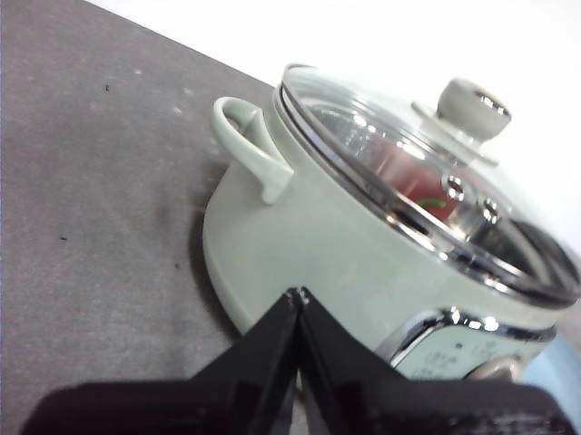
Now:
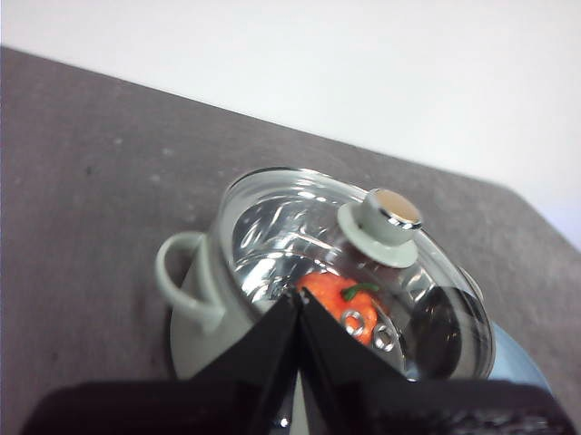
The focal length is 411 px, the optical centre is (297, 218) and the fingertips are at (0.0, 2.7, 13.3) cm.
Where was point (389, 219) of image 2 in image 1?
[483, 99]
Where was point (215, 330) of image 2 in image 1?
[279, 195]
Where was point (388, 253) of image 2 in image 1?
[472, 146]
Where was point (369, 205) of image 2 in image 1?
[457, 86]
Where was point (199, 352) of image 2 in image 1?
[252, 232]
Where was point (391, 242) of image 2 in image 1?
[479, 132]
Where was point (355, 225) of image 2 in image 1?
[434, 114]
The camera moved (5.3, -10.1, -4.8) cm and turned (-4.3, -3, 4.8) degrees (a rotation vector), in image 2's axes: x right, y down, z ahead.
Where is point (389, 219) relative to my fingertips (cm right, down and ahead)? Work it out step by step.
Same point in image 1: (483, 99)
Lens distortion: small
With the camera's turn undone = (483, 99) rotated by (4.3, 3, -4.8) degrees = (502, 44)
Shift in y = 44 − 219 = -175 px
Pixels from centre = 44 − 218 = -174 px
Depth = (focal length × move down − pixels from centre × move ahead) / shift = (411 × (-10.1) − (-174) × (-4.8)) / (-175) = (-4151.1 − 835.2) / (-175) = -4986.3 / (-175) = 28.5 cm
Right of the camera = (x − centre x) × depth / focal length = (389 − 297) × 28.5 / 411 = 6.4 cm
Down from the camera = (y − centre y) × depth / focal length = (219 − 218) × 28.5 / 411 = 0.1 cm
Offset = (right, down, depth) − fingertips = (6.4, 0.1, 28.5) − (0.0, 2.7, 13.3) = (6.4, -2.6, 15.2) cm
Would the fingertips close on that exact spot? no
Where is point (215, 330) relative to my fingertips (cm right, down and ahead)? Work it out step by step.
Same point in image 1: (279, 195)
Lens distortion: small
With the camera's turn undone = (279, 195) rotated by (4.3, 3, -4.8) degrees = (297, 165)
Shift in y = 165 − 330 = -165 px
Pixels from centre = 165 − 218 = -53 px
Depth = (focal length × move down − pixels from centre × move ahead) / shift = (411 × (-10.1) − (-53) × (-4.8)) / (-165) = (-4151.1 − 254.4) / (-165) = -4405.5 / (-165) = 26.7 cm
Right of the camera = (x − centre x) × depth / focal length = (215 − 297) × 26.7 / 411 = -5.3 cm
Down from the camera = (y − centre y) × depth / focal length = (330 − 218) × 26.7 / 411 = 7.3 cm
Offset = (right, down, depth) − fingertips = (-5.3, 7.3, 26.7) − (0.0, 2.7, 13.3) = (-5.3, 4.6, 13.4) cm
Would the fingertips close on that exact spot? no
